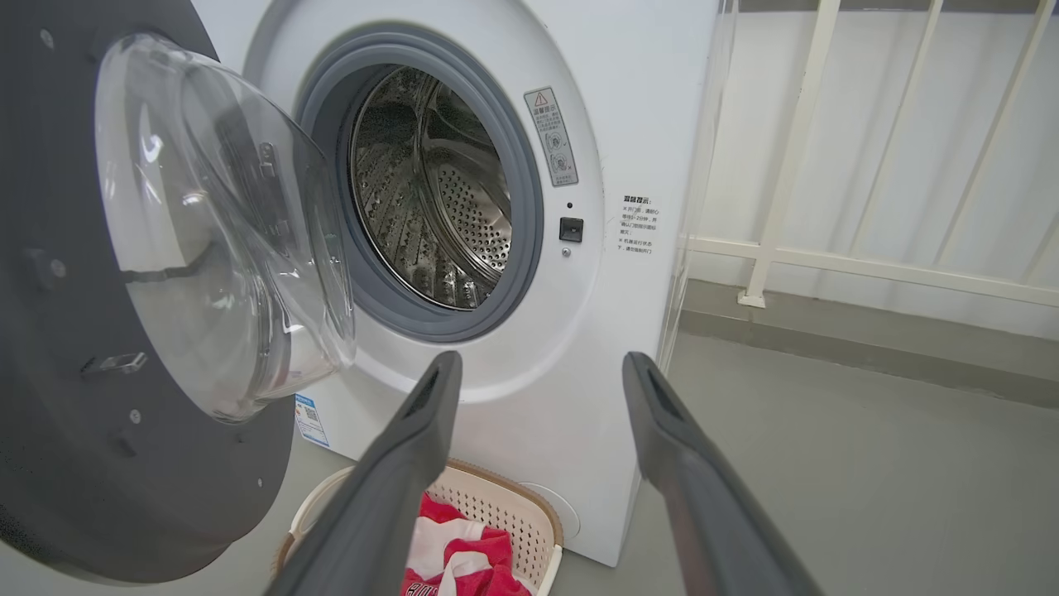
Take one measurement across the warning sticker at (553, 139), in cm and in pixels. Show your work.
Physical span ≈ 8.0 cm
Opposite edges: (537, 90), (568, 184)
Apparent span = √((568 - 537)² + (184 - 90)²) = 99 px
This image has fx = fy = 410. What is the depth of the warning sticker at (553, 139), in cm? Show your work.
Distance from the camera = focal length × physical span / apparent span = 410 × 8.0 / 99 = 33.1 cm
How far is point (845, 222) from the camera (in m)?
1.00
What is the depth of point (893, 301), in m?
1.05
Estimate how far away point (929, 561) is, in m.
0.52
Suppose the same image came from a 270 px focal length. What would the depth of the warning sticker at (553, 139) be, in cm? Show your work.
Distance from the camera = focal length × physical span / apparent span = 270 × 8.0 / 99 = 21.8 cm
